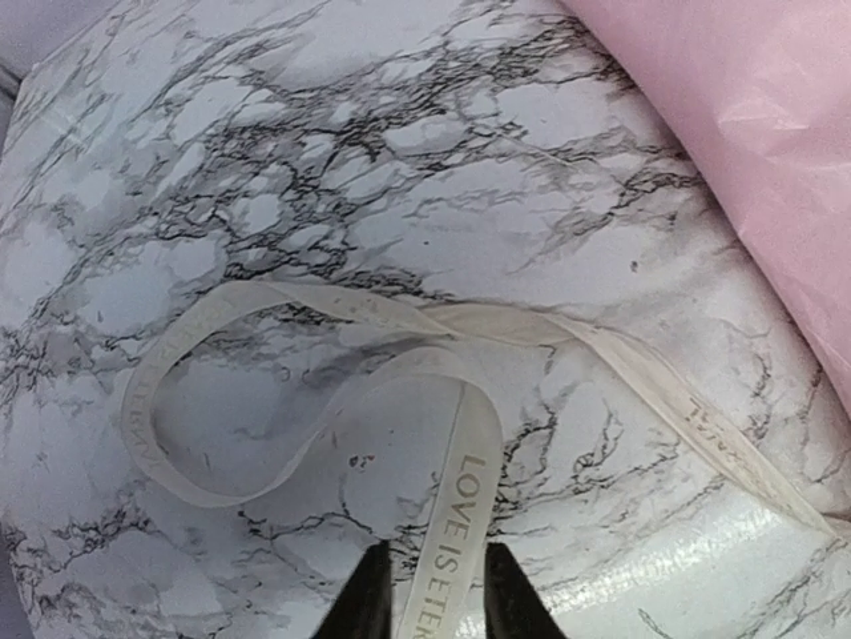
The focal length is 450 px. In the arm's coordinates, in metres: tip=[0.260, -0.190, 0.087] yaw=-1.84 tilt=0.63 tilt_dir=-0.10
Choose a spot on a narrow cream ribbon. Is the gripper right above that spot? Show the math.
Narrow cream ribbon: at (459, 519)
Where the gripper would land: (464, 497)
Error right in the picture ~ -0.002 m
Error up in the picture ~ -0.010 m
Picture right, in the arm's axes = (cos(yaw), sin(yaw)) = (cos(-1.84), sin(-1.84)) = (-0.266, -0.964)
Picture up, in the arm's axes = (-sin(yaw), cos(yaw)) = (0.964, -0.266)
Move = error right * picture right + error up * picture up = -0.002 * (-0.266, -0.964) + (-0.010) * (0.964, -0.266) = (-0.009, 0.005) m
Goal = tip + move = (0.260, -0.190) + (-0.009, 0.005) = (0.251, -0.185) m
Distance to move = sqrt((-0.009)**2 + 0.005**2) = 0.010 m
Lined up (within 0.02 m)? 0.010 < 0.02, so yes
